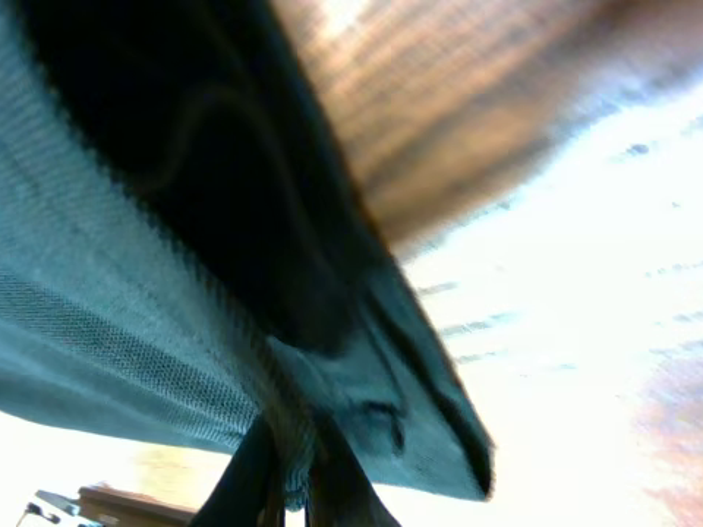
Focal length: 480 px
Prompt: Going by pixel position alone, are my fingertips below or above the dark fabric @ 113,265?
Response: below

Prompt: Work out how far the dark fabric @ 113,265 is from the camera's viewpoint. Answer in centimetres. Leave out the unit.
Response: 11.1

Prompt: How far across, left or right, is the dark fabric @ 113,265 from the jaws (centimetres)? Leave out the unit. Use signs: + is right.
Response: -4.2

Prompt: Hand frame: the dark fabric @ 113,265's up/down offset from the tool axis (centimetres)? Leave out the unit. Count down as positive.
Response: -2.4

